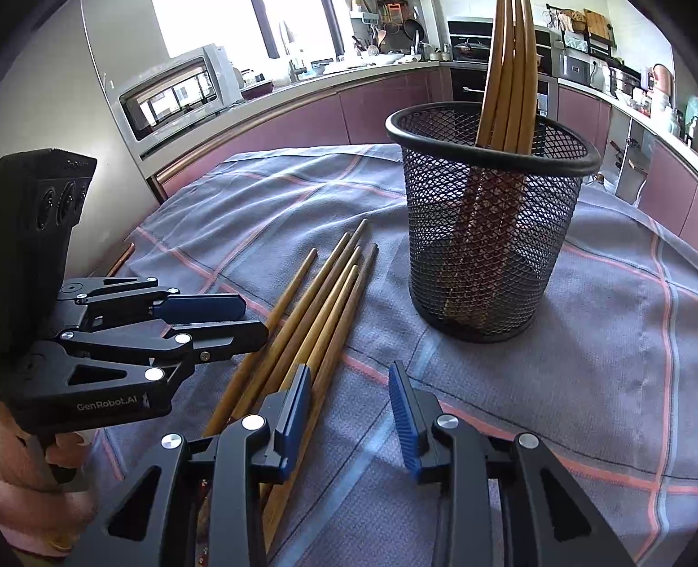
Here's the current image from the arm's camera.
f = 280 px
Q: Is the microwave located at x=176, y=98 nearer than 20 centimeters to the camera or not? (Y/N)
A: N
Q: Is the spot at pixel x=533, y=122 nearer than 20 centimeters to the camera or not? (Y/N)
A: Y
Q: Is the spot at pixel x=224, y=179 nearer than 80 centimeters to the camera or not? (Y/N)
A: Y
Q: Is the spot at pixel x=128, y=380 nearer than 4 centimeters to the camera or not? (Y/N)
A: N
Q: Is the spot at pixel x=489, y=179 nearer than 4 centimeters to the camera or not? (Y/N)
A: N
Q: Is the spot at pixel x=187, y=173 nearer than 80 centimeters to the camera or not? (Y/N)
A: Y
